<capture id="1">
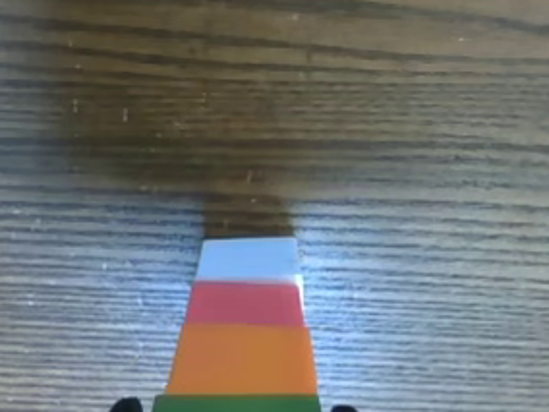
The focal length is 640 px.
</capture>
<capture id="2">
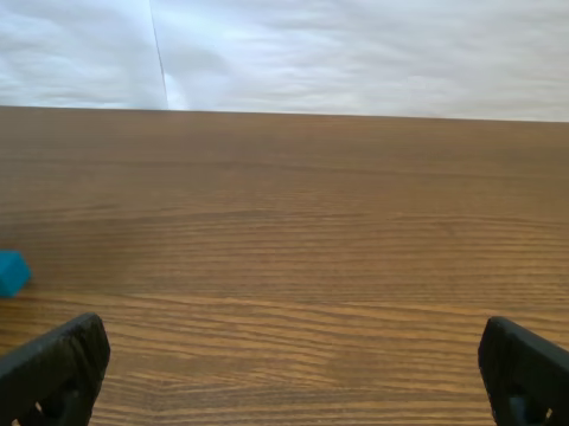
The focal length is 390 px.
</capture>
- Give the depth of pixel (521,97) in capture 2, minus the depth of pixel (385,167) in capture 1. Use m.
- 0.410 meters
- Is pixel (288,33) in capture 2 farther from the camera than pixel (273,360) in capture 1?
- Yes
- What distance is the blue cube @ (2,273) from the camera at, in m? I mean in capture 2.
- About 0.306 meters
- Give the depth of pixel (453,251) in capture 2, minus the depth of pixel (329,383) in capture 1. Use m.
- 0.172 meters
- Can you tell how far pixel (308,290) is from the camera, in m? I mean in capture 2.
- About 0.323 meters
